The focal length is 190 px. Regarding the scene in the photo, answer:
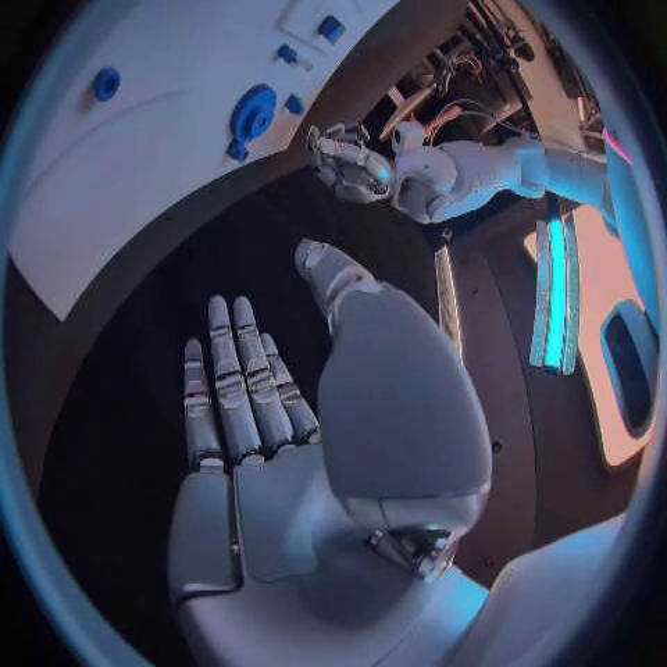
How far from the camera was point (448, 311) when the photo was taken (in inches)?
77.06

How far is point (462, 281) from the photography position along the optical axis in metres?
2.061

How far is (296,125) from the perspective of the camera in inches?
9.72

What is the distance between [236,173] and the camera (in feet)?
0.767

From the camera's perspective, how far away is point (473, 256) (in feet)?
6.816

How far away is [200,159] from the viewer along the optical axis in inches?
5.51

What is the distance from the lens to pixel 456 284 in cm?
210.5

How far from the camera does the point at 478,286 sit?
185.2 cm

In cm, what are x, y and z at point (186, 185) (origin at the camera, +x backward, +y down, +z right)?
(-14.9, -13.3, -15.8)

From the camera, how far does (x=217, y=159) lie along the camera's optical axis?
0.164 metres
